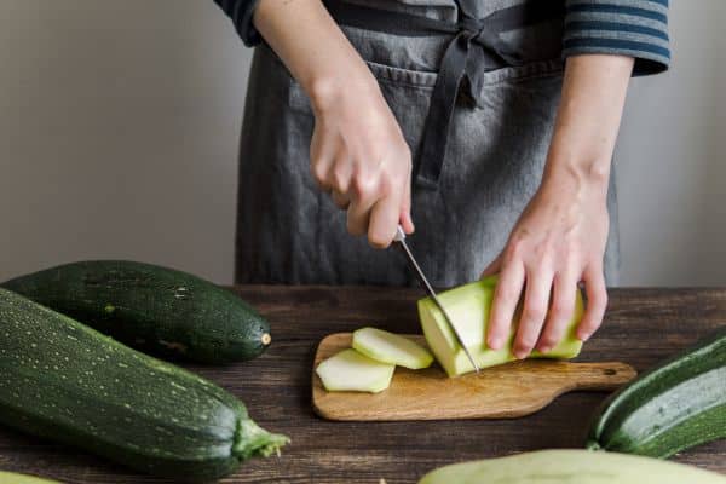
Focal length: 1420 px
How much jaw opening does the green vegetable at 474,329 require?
It's about 0.09 meters across.
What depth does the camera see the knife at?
Somewhere near 1.39 meters.
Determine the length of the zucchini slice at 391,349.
It's about 0.08 meters long.
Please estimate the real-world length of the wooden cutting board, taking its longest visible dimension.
Maybe 0.31 meters.
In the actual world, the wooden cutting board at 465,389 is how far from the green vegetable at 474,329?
0.06 meters
